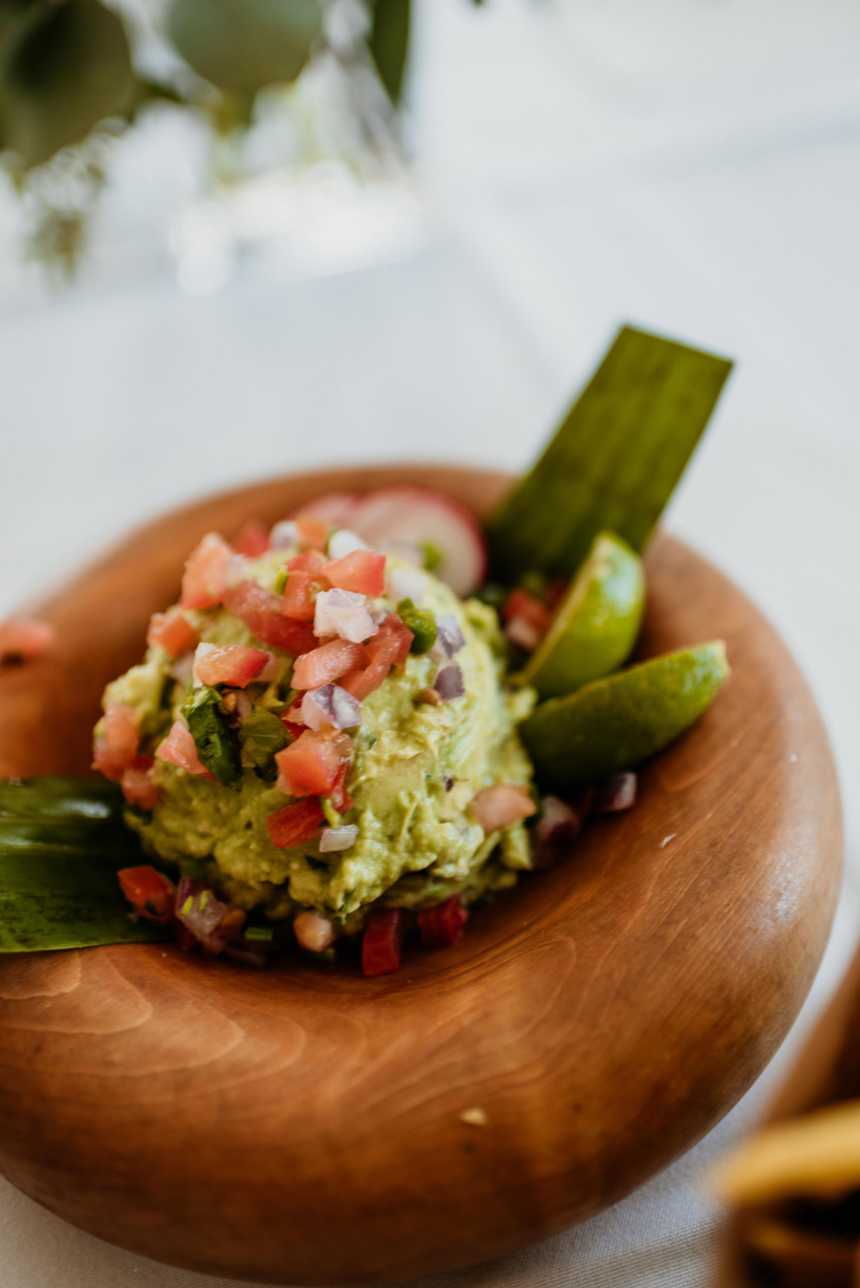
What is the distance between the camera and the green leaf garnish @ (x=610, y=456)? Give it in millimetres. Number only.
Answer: 329
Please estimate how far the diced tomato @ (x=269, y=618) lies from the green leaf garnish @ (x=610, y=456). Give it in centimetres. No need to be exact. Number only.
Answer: 11
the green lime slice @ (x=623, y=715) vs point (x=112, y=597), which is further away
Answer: point (x=112, y=597)
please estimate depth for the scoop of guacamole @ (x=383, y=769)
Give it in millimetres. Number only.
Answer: 259
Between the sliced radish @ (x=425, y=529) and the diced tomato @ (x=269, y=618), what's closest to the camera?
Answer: diced tomato
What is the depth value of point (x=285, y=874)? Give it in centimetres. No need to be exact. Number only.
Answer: 26
